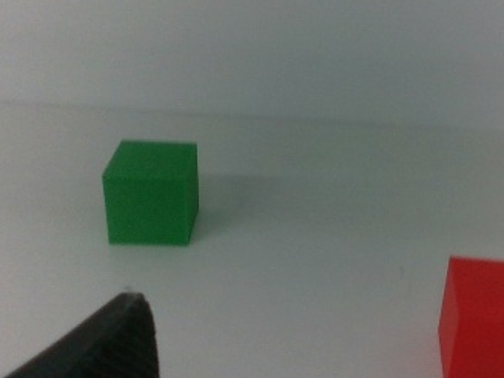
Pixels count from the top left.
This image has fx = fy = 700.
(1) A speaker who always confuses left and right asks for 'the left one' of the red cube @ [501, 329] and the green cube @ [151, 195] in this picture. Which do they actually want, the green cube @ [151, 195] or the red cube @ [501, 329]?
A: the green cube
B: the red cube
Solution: B
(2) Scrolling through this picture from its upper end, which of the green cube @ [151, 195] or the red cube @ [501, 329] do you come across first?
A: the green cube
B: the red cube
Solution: A
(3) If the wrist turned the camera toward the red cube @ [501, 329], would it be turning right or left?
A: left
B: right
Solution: B
